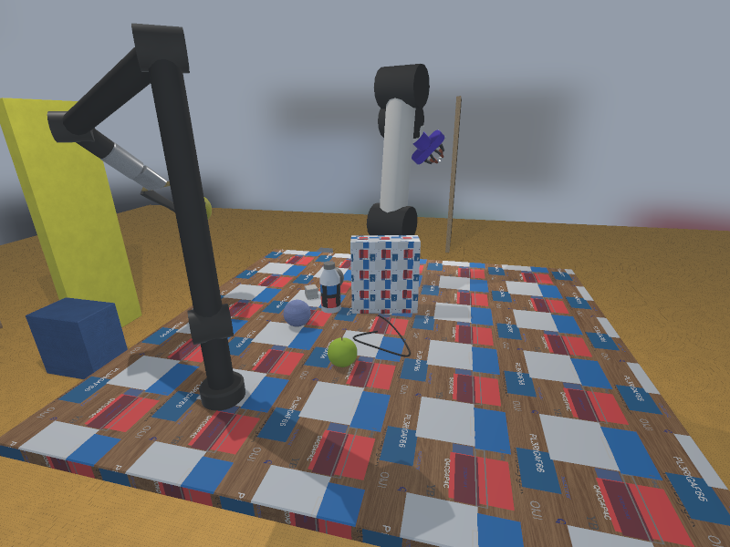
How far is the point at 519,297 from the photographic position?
3.600 feet

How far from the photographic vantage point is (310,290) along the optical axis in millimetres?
1090

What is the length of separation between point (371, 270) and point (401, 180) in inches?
11.37

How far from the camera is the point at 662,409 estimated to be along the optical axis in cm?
67.1

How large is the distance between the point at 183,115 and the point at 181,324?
581 millimetres

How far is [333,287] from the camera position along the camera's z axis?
0.995 m

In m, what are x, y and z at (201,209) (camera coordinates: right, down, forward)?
(-0.255, -0.100, 0.599)

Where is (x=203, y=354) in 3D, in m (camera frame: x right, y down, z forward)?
(-0.274, 0.138, 0.656)

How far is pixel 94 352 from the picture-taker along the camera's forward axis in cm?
197.1

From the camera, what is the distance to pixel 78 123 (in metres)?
0.715

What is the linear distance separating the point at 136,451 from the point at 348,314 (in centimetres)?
54.3

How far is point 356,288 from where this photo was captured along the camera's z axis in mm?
989

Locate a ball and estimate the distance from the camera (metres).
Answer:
(297, 313), 0.918 metres

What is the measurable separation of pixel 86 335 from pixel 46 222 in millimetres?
640

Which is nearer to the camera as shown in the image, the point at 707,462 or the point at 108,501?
the point at 707,462

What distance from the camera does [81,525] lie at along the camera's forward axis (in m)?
1.289

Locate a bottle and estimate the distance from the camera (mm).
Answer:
(330, 288), 994 mm

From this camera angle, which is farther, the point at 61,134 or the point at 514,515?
the point at 61,134

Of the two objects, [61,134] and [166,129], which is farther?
[61,134]

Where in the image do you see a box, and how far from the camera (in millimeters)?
(385, 273), 974 millimeters
